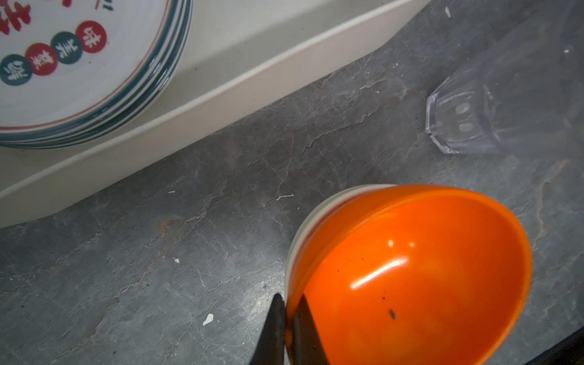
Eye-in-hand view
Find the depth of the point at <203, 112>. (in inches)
4.1 in or so.

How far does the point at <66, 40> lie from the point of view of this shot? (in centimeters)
I'd estimate 12.9 cm.

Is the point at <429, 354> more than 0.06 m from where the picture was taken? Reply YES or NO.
YES

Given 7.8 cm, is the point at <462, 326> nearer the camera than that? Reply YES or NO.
NO

